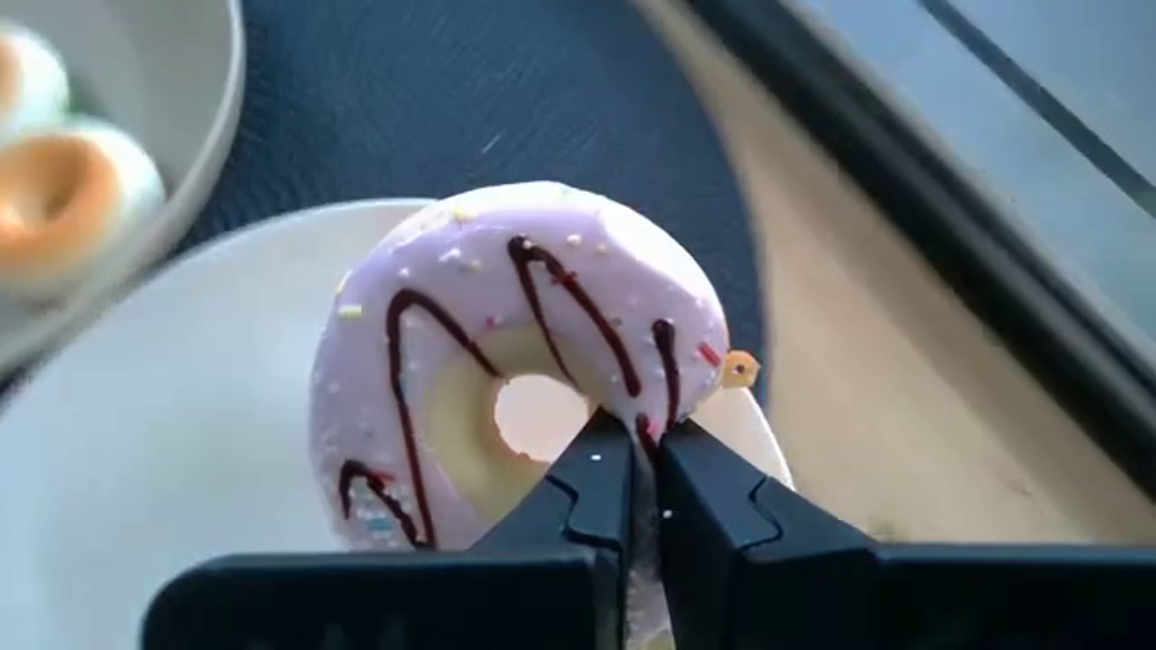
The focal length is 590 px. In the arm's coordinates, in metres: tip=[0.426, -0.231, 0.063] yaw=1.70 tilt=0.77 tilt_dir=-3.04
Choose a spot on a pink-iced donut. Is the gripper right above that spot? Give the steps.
Pink-iced donut: at (515, 362)
Where the gripper would land: (646, 425)
Gap right in the image ~ -0.023 m
Gap up in the image ~ 0.006 m
Image right, in the arm's axes = (cos(yaw), sin(yaw)) = (cos(1.70), sin(1.70)) = (-0.129, 0.992)
Image up, in the arm's axes = (-sin(yaw), cos(yaw)) = (-0.992, -0.129)
Move = gap right * image right + gap up * image up = -0.023 * (-0.129, 0.992) + 0.006 * (-0.992, -0.129) = (-0.003, -0.024) m
Target = tip + move = (0.426, -0.231) + (-0.003, -0.024) = (0.423, -0.255) m
Distance to move = sqrt((-0.003)**2 + (-0.024)**2) = 0.024 m
Lined up (within 0.02 m)? 0.024 >= 0.02, so no
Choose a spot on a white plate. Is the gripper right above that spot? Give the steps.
White plate: at (163, 450)
Where the gripper would land: (646, 425)
Gap right in the image ~ -0.124 m
Gap up in the image ~ 0.004 m
Image right, in the arm's axes = (cos(yaw), sin(yaw)) = (cos(1.70), sin(1.70)) = (-0.129, 0.992)
Image up, in the arm's axes = (-sin(yaw), cos(yaw)) = (-0.992, -0.129)
Move = gap right * image right + gap up * image up = -0.124 * (-0.129, 0.992) + 0.004 * (-0.992, -0.129) = (0.012, -0.124) m
Target = tip + move = (0.426, -0.231) + (0.012, -0.124) = (0.438, -0.355) m
Distance to move = sqrt(0.012**2 + (-0.124)**2) = 0.125 m
Lined up (within 0.02 m)? 0.125 >= 0.02, so no
